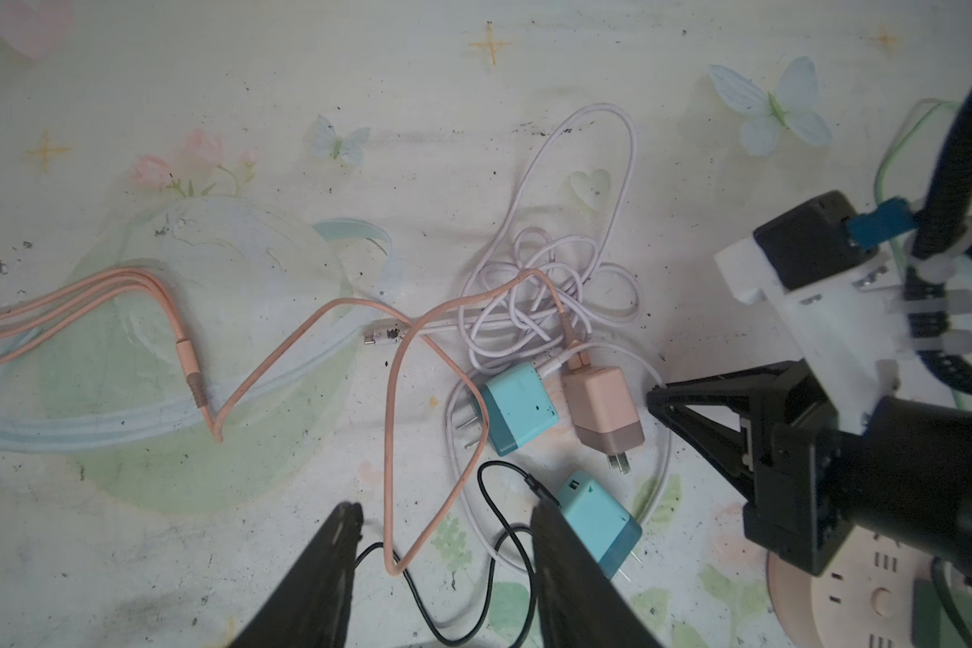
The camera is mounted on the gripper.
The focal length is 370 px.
Query: Forward distance along the gripper's axis, fingertips to the light teal adapter at pixel x=607, y=528?
A) 142 mm B) 83 mm
Result: B) 83 mm
Query: Does the teal plug at pixel x=523, y=412 lie left or right of the jaws?
A) left B) right
Result: B) right
Query: Sideways move to line up with the light teal adapter at pixel x=607, y=528, please.
A) 100 mm right B) 100 mm left
Result: A) 100 mm right
Query: Tell me whether the jaws would still fall short of the teal plug at pixel x=523, y=412 once pushed 51 mm along their axis.
A) Yes B) No
Result: A) Yes
